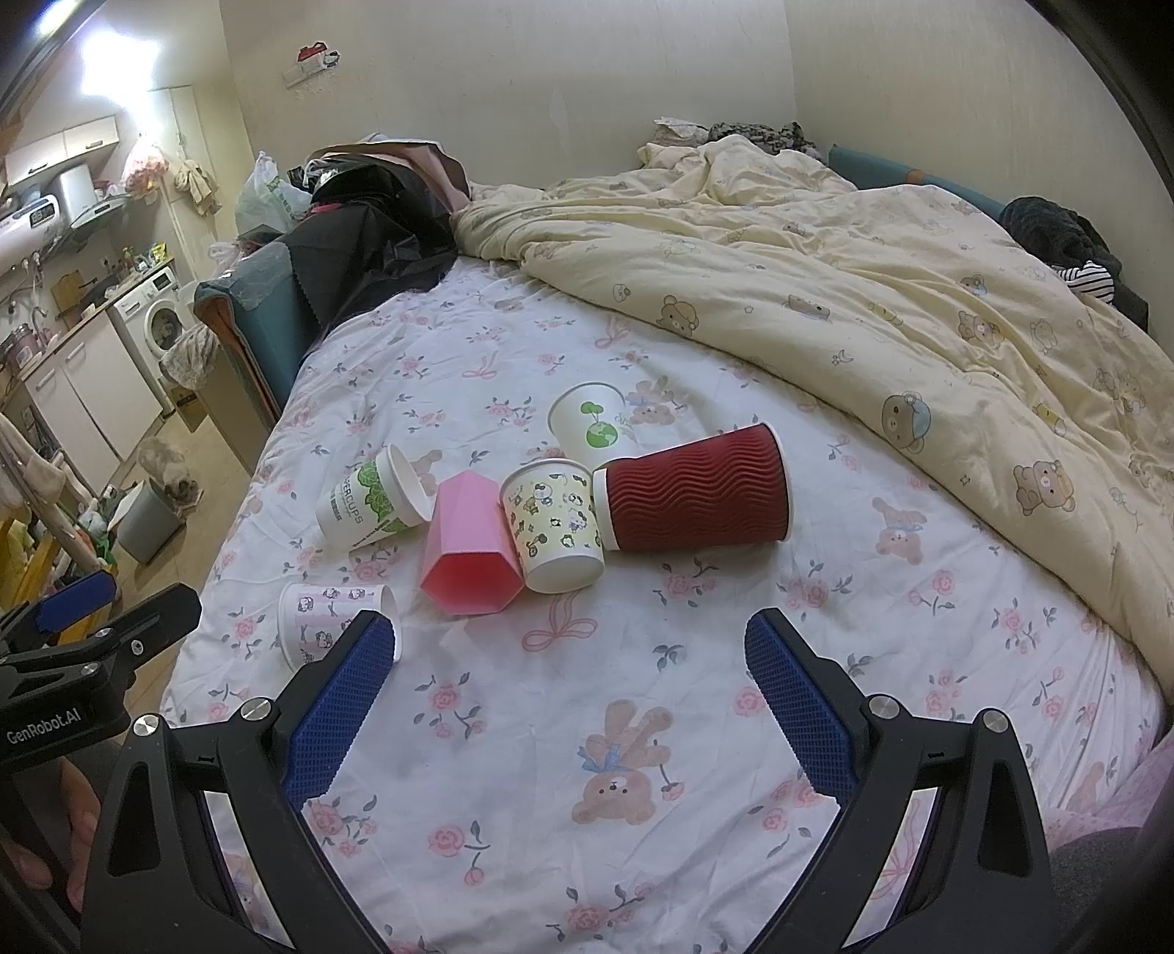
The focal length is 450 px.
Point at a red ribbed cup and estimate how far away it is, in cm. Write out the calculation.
Location: (715, 492)
Opposite edges: (684, 445), (698, 548)
Size in the image = √((698 - 684)² + (548 - 445)²) = 104 px
Physical size ≈ 7.0 cm
Depth = focal length × physical size / size in the image = 450 × 7.0 / 104 = 30.3 cm
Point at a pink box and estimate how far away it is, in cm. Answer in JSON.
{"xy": [470, 574], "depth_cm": 28.1}
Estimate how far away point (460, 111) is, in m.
1.12
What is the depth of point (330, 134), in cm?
108.3
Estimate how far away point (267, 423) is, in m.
0.58
